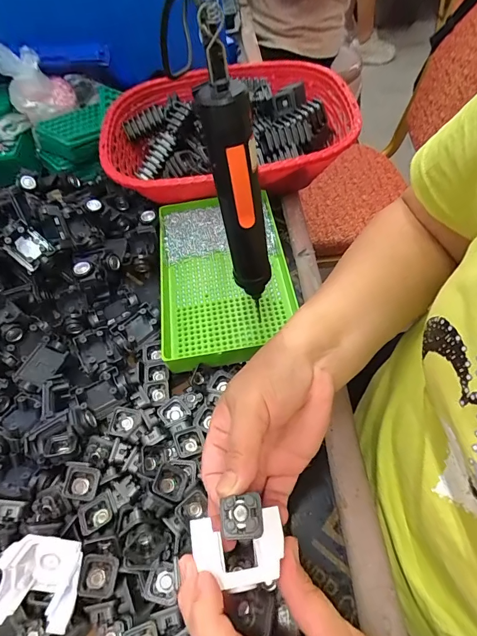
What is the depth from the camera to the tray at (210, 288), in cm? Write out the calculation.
Opposite edges: (214, 197), (214, 365)
Physical span across the view ≈ 20.4 cm
Span in pixels = 365 − 197 = 168 px
Focal length ≈ 390 px
Distance = focal length × physical span ÷ span in pixels = 390 × 20.4 ÷ 168 = 47.4 cm
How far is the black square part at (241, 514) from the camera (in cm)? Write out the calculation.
Opposite edges: (241, 495), (241, 542)
Physical span across the view ≈ 2.9 cm
Span in pixels = 542 − 495 = 47 px
Distance = focal length × physical span ÷ span in pixels = 390 × 2.9 ÷ 47 = 24.1 cm
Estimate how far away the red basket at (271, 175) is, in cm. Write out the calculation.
Opposite edges: (99, 144), (362, 119)
Physical span across the view ≈ 38.9 cm
Span in pixels = √((362 − 99)² + (144 − 119)²) = 264 px
Distance = focal length × physical span ÷ span in pixels = 390 × 38.9 ÷ 264 = 57.5 cm
